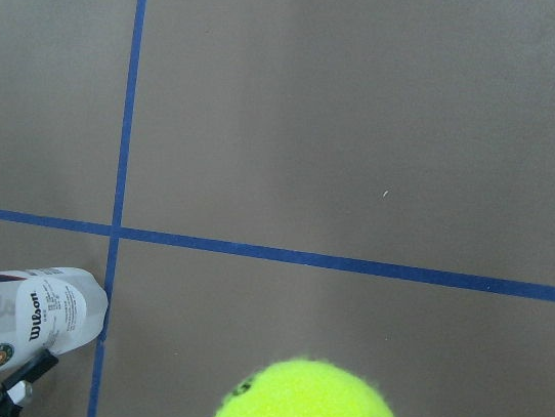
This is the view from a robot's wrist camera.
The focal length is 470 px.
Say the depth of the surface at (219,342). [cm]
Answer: 39.3cm, roughly.
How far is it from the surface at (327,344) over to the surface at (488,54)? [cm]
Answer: Approximately 24.2cm.
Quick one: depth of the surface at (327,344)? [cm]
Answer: It's 36.4cm away.
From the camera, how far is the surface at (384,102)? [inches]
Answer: Estimated at 14.2in.
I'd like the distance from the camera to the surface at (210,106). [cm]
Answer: Roughly 41.1cm from the viewpoint.
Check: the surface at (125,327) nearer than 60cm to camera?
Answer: yep
